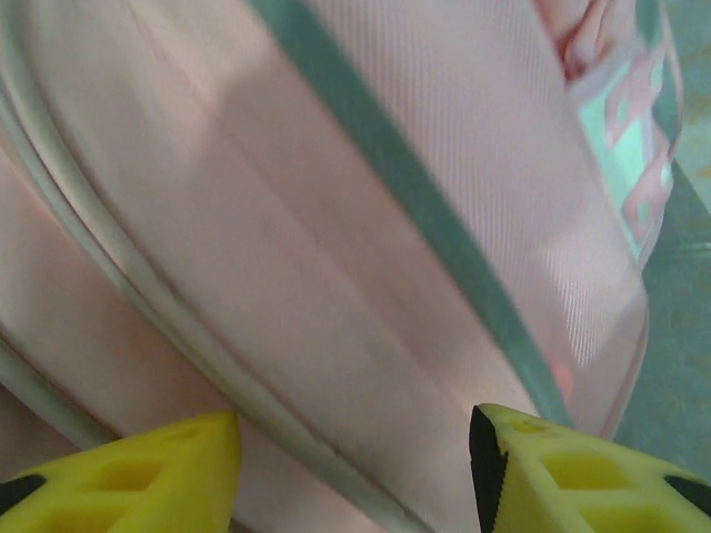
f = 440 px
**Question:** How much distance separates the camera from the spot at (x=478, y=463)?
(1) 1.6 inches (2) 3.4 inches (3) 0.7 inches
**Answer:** (2) 3.4 inches

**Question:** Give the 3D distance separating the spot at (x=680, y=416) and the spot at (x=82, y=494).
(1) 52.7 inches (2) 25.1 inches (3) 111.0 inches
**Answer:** (2) 25.1 inches

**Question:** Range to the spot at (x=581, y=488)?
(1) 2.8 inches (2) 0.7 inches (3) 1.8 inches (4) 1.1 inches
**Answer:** (1) 2.8 inches

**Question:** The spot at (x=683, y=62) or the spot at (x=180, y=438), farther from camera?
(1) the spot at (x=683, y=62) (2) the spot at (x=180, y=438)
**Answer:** (1) the spot at (x=683, y=62)

